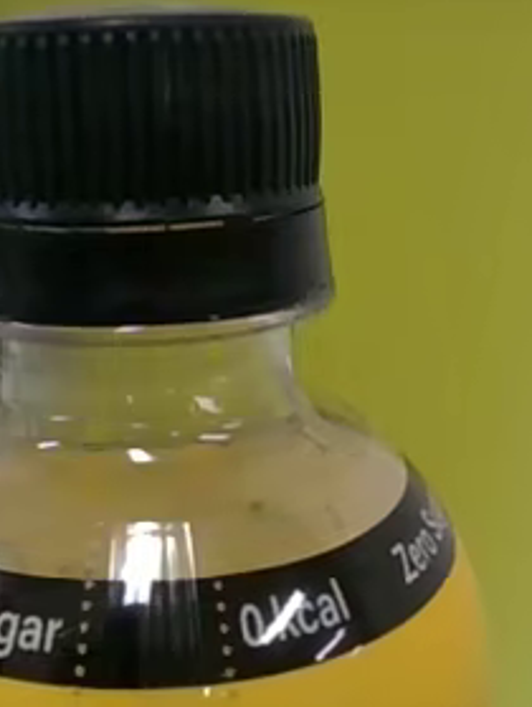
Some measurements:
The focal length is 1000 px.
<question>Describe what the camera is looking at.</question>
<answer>This is a close view of the upper part of a clear bottle holding a yellow-orange drink. It has a ridged black cap and a black label band with pale lettering. Behind it is a plain yellow-green surface.</answer>
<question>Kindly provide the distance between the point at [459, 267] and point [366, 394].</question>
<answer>about 3.6 cm</answer>
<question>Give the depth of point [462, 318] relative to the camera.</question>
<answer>about 23.0 cm</answer>
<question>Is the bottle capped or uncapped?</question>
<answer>The bottle has its cap on.</answer>
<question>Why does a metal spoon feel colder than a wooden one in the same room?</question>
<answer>Metal conducts heat away from your hand faster than wood does.</answer>
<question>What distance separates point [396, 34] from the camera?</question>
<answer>about 20.1 cm</answer>
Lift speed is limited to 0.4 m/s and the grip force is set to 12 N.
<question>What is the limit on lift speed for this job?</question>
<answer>The lift speed limit is 0.4 m/s.</answer>
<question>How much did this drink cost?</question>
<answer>The photo can't tell me that.</answer>
